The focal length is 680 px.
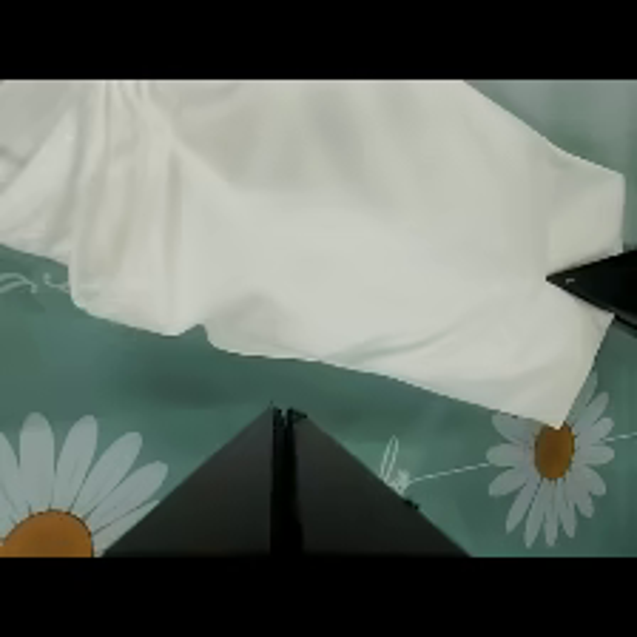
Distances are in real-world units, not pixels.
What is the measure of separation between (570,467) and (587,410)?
0.040m

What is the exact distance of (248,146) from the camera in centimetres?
31.3

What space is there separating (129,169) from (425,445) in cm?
21.8

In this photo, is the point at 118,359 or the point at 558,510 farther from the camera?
the point at 558,510

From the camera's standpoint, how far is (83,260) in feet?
0.928

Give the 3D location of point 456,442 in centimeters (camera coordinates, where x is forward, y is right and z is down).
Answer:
(39.7, 9.3, 6.6)

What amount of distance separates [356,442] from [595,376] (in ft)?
0.644

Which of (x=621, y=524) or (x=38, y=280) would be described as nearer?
(x=38, y=280)

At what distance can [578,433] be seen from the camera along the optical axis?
0.451 m

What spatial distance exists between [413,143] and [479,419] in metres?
0.165

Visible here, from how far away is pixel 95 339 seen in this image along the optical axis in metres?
0.289

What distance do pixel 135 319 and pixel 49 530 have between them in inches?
3.69

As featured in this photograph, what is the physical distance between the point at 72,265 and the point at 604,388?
35.7cm

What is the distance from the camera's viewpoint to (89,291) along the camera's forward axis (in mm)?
285

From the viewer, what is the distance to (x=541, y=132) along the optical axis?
41.8 centimetres

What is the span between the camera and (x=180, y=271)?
30.2cm

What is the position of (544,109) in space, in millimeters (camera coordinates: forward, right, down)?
(418, 152, -135)

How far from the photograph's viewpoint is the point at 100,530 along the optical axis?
292mm

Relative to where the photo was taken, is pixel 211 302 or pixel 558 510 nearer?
pixel 211 302

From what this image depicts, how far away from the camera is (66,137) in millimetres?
276

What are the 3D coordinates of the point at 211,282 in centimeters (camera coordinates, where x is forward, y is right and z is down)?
(30.9, -3.8, -2.1)
